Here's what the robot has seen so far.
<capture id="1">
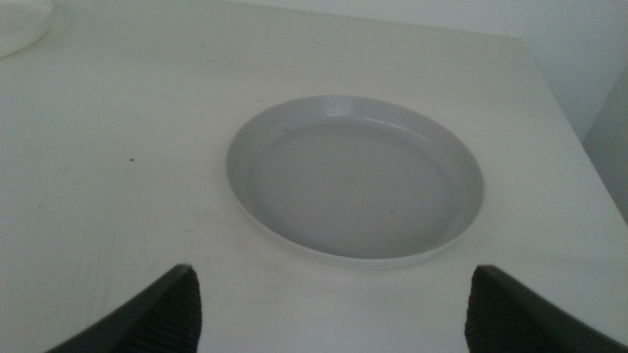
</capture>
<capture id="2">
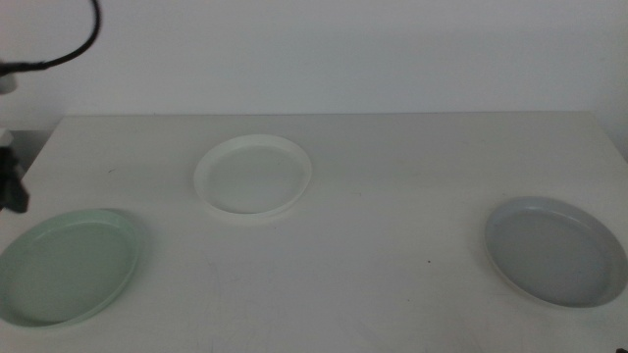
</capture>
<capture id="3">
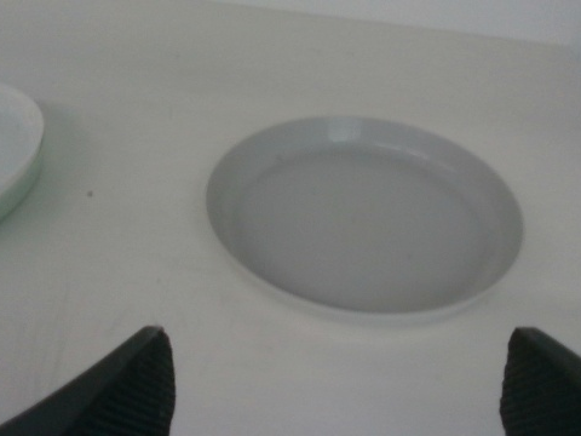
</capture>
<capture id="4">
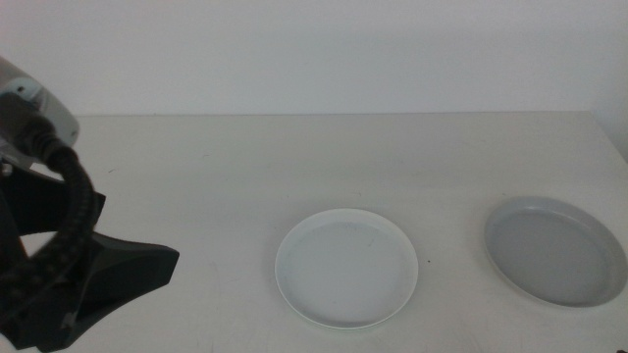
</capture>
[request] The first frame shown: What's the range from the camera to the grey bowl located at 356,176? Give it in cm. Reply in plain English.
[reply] Close to 33.1 centimeters.
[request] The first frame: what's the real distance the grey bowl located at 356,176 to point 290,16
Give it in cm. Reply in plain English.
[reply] Approximately 33.4 centimeters.
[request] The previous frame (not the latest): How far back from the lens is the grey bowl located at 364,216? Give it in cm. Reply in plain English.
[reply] Around 33.0 centimeters.
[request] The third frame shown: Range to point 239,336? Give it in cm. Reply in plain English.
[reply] Its depth is about 25.9 centimeters.
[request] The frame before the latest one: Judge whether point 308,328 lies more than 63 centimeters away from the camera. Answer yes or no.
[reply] No.
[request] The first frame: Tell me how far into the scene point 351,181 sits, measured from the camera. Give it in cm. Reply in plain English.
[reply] Roughly 32.6 centimeters from the viewpoint.
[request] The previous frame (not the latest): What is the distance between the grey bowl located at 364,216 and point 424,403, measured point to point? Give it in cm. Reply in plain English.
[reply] They're about 12.6 centimeters apart.
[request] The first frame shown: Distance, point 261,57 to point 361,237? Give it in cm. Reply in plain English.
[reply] Roughly 27.2 centimeters in a straight line.
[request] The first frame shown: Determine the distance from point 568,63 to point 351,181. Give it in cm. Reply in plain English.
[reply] 42.5 centimeters
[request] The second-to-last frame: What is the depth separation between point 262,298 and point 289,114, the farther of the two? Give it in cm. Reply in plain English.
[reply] Point 289,114 is 14.8 centimeters farther back.
